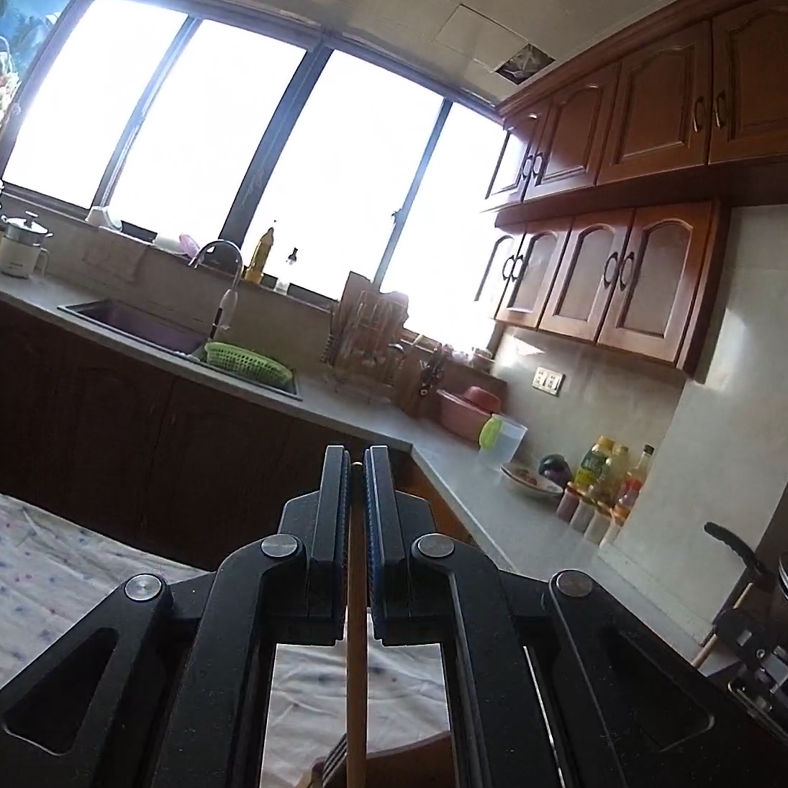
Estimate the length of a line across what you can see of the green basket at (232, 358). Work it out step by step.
Physical span ≈ 28.7 cm
Edge pixels: (203, 348), (292, 379)
Span in pixels = √((292 - 203)² + (379 - 348)²) = 94 px
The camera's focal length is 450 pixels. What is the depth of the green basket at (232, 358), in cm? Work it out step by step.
Distance = focal length · physical span / span in pixels = 450 · 28.7 / 94 = 137.4 cm
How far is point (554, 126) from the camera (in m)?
1.363
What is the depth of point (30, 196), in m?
1.542
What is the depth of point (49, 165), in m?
1.573
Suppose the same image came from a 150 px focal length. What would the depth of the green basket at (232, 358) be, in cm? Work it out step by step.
Distance = focal length · physical span / span in pixels = 150 · 28.7 / 94 = 45.8 cm
